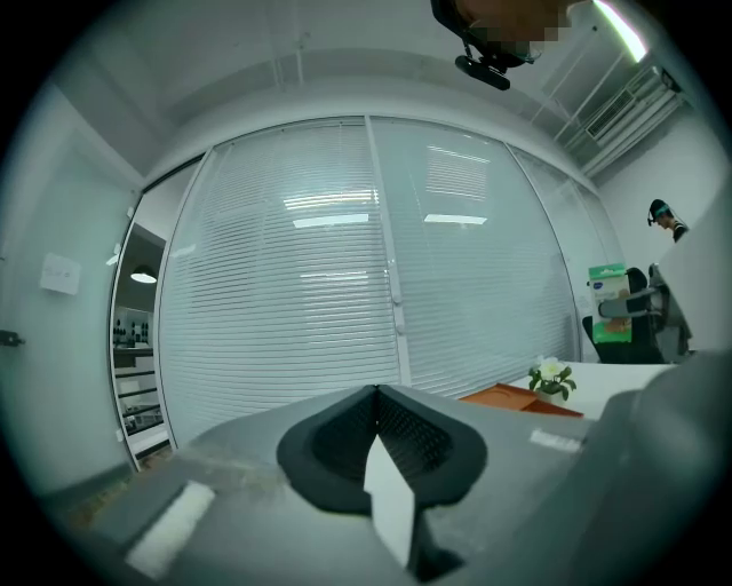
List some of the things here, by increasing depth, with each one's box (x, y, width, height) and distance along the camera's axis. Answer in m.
- white window blind: [160, 120, 239, 325]; 0.562 m
- white window blind: [373, 119, 205, 277]; 0.617 m

